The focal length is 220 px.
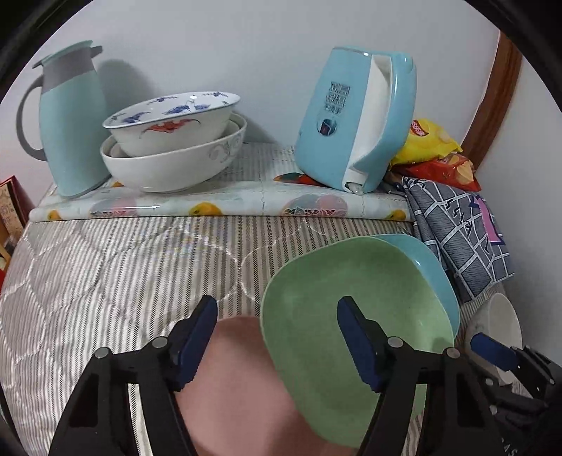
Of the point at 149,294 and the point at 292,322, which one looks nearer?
the point at 292,322

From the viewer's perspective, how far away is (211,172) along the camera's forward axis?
0.718 ft

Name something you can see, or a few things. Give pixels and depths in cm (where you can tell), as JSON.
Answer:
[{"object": "teal thermos jug", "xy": [70, 119]}, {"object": "rolled mat", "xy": [218, 207], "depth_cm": 22.4}, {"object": "blue kettle", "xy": [355, 119], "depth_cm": 21.0}]

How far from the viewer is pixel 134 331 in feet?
0.48

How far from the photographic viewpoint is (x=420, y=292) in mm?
149

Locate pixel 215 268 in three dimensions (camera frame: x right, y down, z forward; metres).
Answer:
(-0.059, 0.023, 0.200)

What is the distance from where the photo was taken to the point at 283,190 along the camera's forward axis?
24.3 cm

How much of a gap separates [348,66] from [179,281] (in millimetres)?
301

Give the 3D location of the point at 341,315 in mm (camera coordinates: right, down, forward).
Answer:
(32, 36, 101)

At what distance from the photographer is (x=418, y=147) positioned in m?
0.29

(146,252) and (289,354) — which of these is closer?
(289,354)

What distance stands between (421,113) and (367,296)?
1.471 ft

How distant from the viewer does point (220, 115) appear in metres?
0.20

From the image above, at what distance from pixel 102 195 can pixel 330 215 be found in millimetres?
301

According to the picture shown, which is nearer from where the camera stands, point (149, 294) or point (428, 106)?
point (149, 294)

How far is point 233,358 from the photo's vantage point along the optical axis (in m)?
0.13

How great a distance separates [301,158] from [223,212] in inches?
5.70

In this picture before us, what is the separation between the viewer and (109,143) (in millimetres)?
193
